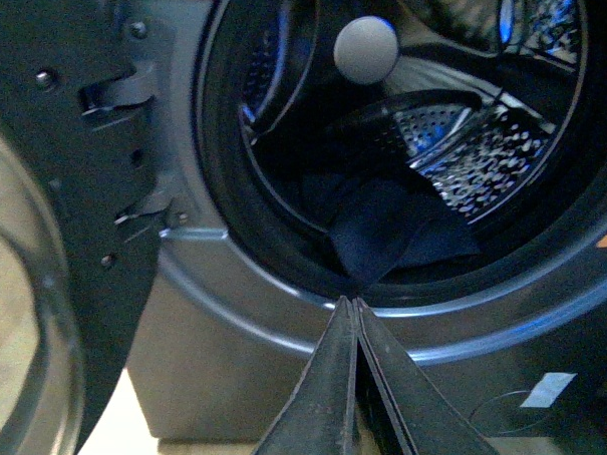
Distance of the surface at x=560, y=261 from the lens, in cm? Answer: About 38.8 cm
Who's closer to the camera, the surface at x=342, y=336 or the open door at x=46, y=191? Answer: The surface at x=342, y=336
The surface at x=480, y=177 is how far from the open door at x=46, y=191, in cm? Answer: About 66.4 cm
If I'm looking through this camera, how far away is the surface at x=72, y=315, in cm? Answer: About 18.9 cm
